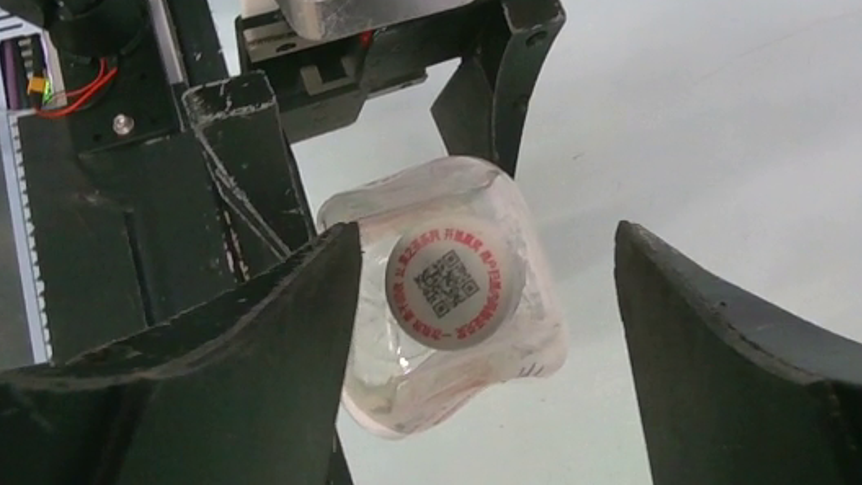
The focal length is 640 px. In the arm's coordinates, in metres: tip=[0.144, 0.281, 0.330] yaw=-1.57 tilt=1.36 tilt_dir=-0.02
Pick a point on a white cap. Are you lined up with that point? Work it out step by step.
White cap: pixel (456, 276)
Where the gripper would land if lowered straight down: (485, 234)
Offset right in the picture ~ -0.007 m
Offset up in the picture ~ -0.011 m
Picture right, in the arm's axes = (cos(yaw), sin(yaw)) = (cos(-1.57), sin(-1.57)) = (0.001, -1.000)
Picture up, in the arm's axes = (-sin(yaw), cos(yaw)) = (1.000, 0.001)
Move = offset right * picture right + offset up * picture up = -0.007 * (0.001, -1.000) + (-0.011) * (1.000, 0.001) = (-0.011, 0.007) m
Target = tip + move = (0.144, 0.281) + (-0.011, 0.007) = (0.133, 0.288) m
Distance to move = sqrt((-0.011)**2 + 0.007**2) = 0.013 m
Lined up (within 0.02 m)? 0.013 < 0.02, so yes
